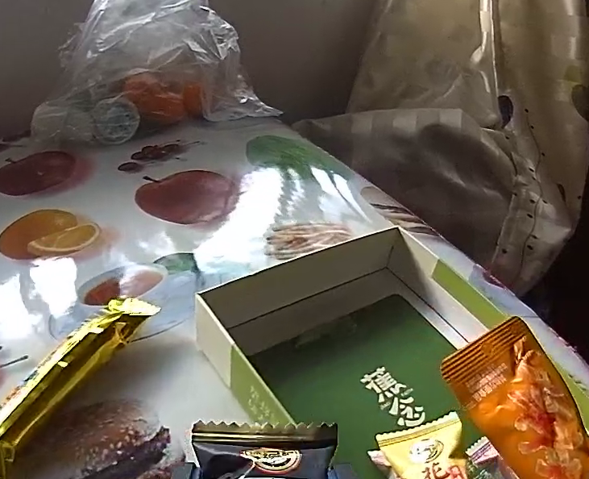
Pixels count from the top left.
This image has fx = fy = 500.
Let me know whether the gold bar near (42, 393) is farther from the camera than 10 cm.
Yes.

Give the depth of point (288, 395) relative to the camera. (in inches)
Approx. 9.6 in.

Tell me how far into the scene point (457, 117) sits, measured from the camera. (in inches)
Approx. 25.7 in.

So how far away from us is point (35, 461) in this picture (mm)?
Approx. 195 mm.

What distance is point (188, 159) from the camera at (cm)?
Approx. 45.0 cm.

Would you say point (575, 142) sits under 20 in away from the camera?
No.

